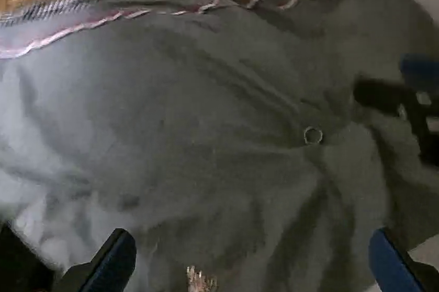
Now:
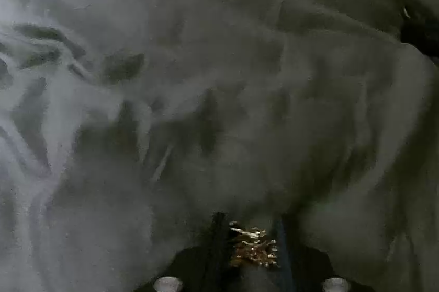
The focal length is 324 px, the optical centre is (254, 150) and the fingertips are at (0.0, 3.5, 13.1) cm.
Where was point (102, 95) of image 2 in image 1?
[120, 218]
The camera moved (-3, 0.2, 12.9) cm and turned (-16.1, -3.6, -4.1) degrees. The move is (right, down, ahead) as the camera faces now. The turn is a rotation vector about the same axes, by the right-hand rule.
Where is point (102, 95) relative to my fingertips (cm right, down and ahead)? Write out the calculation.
In image 1: (120, 218)
Lens distortion: too large to triangulate
Depth by eye ≈ 13.0 cm
Right of the camera ≈ -6.7 cm
Down from the camera ≈ -2.4 cm
From the fingertips = (right, down, depth) - fingertips = (-6.7, -2.4, 13.0) - (0.0, 3.5, 13.1) = (-6.7, -5.9, -0.1) cm
Between the fingers? no
